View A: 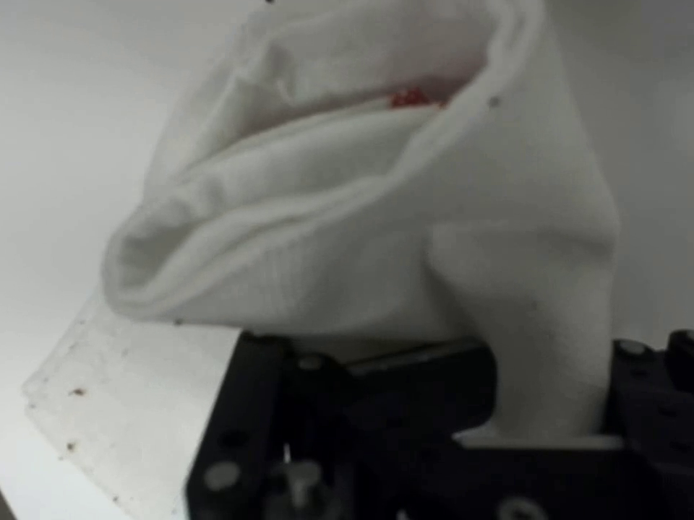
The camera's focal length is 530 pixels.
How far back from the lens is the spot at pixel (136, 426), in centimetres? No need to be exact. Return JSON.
{"value_cm": 19}
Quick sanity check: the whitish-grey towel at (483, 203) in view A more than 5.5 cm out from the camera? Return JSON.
{"value": true}
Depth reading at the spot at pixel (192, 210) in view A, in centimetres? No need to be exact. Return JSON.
{"value_cm": 14}
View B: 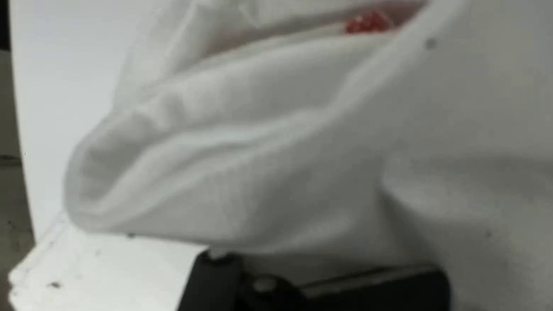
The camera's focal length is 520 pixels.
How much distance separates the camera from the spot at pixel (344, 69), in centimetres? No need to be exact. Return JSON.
{"value_cm": 13}
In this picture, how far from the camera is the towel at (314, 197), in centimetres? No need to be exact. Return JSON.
{"value_cm": 13}
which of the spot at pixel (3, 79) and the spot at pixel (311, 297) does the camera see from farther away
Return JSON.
{"value": "spot at pixel (3, 79)"}
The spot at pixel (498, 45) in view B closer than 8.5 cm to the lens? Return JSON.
{"value": false}
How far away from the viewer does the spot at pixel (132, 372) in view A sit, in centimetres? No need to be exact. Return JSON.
{"value_cm": 19}
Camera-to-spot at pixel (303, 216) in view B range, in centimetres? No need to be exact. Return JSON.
{"value_cm": 13}
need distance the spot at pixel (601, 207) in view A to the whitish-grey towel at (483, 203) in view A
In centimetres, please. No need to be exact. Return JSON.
{"value_cm": 3}
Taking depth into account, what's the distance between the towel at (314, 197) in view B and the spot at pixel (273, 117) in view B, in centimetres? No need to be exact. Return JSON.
{"value_cm": 2}
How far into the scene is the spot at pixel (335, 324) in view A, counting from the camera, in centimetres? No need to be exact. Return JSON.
{"value_cm": 14}
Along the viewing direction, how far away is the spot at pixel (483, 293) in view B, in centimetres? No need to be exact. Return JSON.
{"value_cm": 12}
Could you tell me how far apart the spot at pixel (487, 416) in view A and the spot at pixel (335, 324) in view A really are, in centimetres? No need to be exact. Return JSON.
{"value_cm": 5}
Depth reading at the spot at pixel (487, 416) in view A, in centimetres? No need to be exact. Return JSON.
{"value_cm": 13}
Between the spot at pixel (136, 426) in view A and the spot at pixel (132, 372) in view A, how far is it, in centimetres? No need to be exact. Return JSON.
{"value_cm": 2}
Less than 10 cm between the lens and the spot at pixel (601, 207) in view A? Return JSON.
{"value": false}
